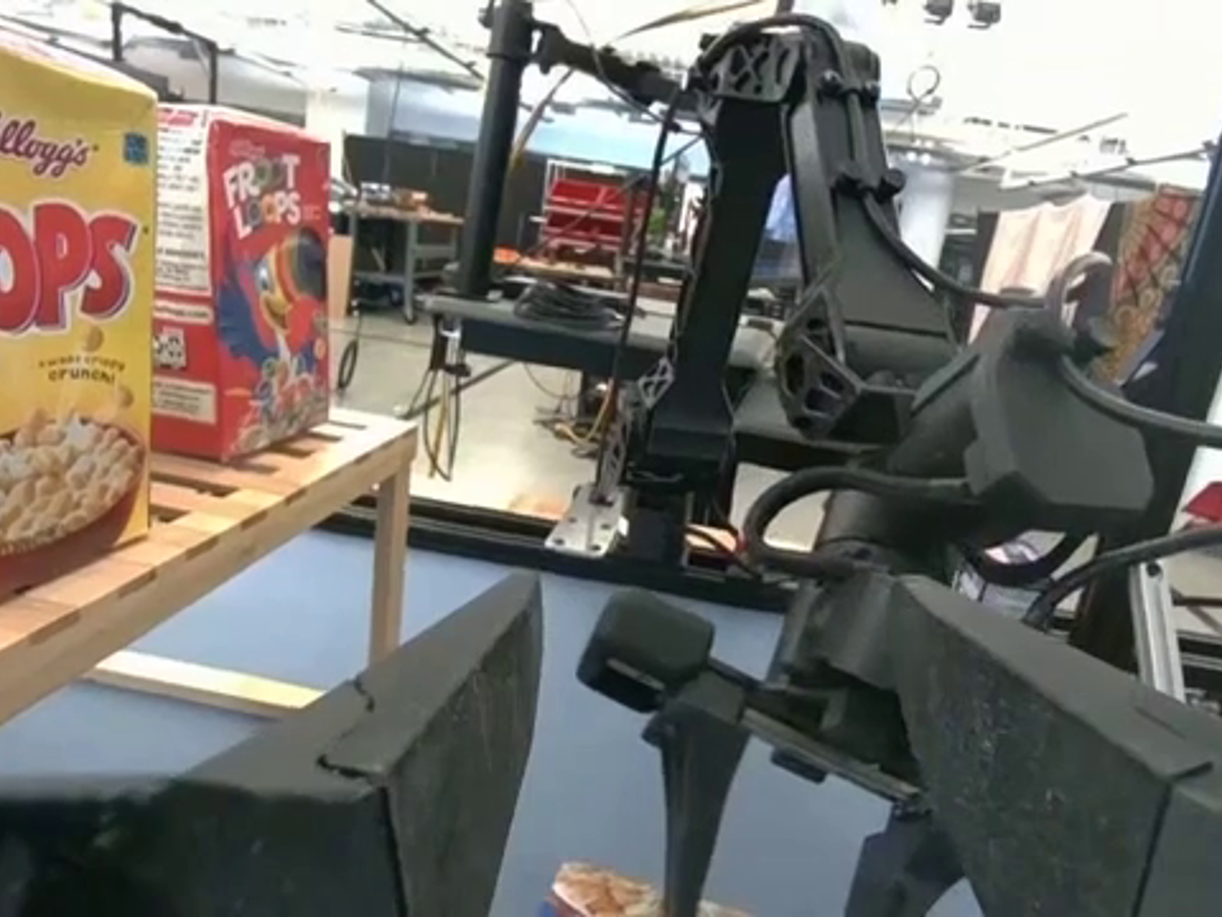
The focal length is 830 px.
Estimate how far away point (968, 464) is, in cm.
26.4
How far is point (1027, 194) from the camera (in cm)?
515.6
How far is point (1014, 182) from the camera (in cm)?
492.4
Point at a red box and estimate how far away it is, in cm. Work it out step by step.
Location: (243, 215)
Edge pixels: (240, 455), (247, 116)
Apparent size = √((247 − 240)² + (455 − 116)²) = 339 px
True size ≈ 11.9 cm
Distance from the camera = focal length × true size / apparent size = 830 × 11.9 / 339 = 29.1 cm
